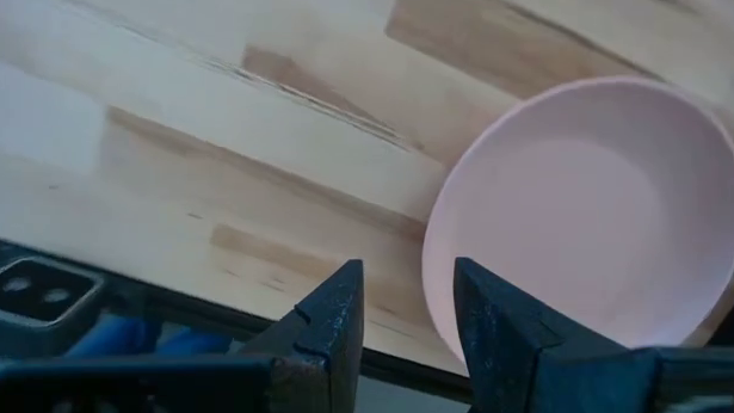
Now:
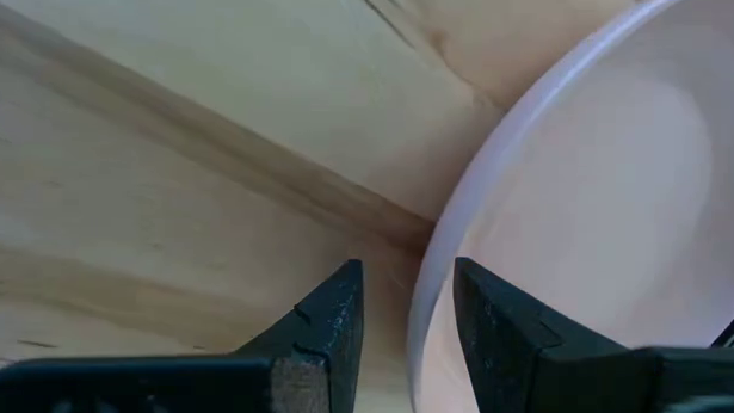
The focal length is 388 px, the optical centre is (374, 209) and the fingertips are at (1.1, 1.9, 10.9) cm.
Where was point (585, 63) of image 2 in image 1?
[494, 127]
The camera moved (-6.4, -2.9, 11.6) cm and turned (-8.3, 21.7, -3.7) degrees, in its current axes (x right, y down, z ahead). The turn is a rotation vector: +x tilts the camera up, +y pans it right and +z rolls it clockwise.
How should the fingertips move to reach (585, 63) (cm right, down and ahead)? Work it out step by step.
In image 1: (494, 127)
Lens distortion: small
Without the rotation = (494, 127) rotated by (8.3, -21.7, 3.7) degrees = (352, 74)
Parallax in x = 352 - 585 = -233 px
Pixels from centre = 352 - 374 = -22 px
Depth = (focal length · move right - pixels from centre · move ahead) / parallax = (388 · (-6.4) - (-22) · 11.6) / (-233) = (-2483.2 - (-255.2)) / (-233) = -2228 / (-233) = 9.6 cm
Right of the camera = (x - centre x) · depth / focal length = (585 - 374) · 9.6 / 388 = 5.2 cm
Down from the camera = (y - centre y) · depth / focal length = (63 - 209) · 9.6 / 388 = -3.6 cm
Offset = (right, down, depth) - fingertips = (5.2, -3.6, 9.6) - (1.1, 1.9, 10.9) = (4.1, -5.5, -1.3) cm
Between the fingers? no
